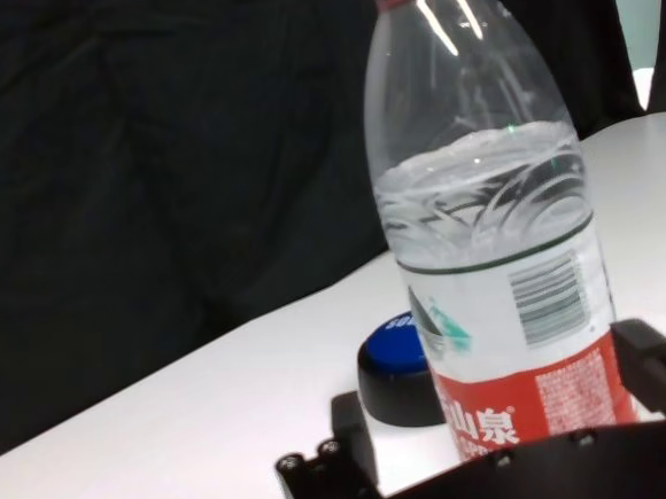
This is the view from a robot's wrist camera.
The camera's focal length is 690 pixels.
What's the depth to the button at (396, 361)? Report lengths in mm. around 363 millimeters
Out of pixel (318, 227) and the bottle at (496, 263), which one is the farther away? pixel (318, 227)
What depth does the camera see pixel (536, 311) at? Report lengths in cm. around 20.3 centimeters
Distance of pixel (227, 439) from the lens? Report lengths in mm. around 413 millimeters
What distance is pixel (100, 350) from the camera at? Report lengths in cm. around 52.5 centimeters
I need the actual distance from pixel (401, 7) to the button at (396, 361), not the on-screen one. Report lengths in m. around 0.210 meters
